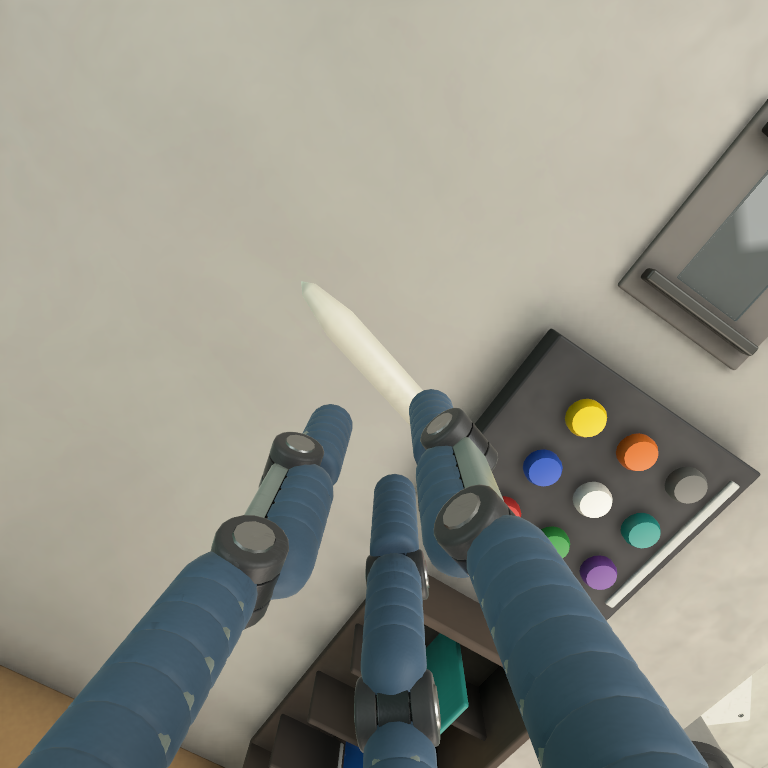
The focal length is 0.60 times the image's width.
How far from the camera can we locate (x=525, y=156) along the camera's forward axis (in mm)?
288

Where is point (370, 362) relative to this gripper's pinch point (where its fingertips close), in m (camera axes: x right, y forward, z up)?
(-0.006, 0.046, 0.035)

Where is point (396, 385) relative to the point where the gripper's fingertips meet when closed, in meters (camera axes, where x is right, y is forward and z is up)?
(0.005, 0.049, 0.025)

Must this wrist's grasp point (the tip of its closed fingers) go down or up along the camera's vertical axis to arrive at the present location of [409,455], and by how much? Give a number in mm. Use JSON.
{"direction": "down", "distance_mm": 28}

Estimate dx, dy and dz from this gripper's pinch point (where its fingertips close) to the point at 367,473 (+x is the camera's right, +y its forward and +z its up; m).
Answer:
(-0.013, 0.197, -0.043)

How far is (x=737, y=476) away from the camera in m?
0.328

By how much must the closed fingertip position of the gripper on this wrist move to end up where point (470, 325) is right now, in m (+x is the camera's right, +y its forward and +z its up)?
(0.059, 0.158, 0.066)

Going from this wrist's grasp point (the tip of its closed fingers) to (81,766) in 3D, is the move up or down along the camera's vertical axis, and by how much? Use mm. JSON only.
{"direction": "down", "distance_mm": 18}

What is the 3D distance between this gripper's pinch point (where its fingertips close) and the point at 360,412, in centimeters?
18.2

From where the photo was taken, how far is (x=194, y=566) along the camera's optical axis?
3.41 inches

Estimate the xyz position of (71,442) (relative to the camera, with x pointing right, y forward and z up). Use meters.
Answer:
(-0.239, 0.362, -0.045)

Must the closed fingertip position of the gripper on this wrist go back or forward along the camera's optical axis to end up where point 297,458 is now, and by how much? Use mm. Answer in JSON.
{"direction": "back", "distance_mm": 37}

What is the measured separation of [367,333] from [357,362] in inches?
0.54

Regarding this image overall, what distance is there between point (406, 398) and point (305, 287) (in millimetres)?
67

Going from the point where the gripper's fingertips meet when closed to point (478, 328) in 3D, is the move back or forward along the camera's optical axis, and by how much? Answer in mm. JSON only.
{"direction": "forward", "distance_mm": 158}

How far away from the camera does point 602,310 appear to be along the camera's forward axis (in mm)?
317

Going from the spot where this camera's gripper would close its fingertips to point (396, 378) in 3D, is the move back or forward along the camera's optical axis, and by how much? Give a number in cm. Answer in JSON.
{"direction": "forward", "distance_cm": 4.8}

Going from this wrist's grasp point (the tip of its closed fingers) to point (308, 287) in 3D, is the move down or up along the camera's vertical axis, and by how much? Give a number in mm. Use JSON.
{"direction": "up", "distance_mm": 68}

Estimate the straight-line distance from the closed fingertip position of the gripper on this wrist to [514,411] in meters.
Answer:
0.177

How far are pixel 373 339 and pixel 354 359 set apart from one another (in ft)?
0.041
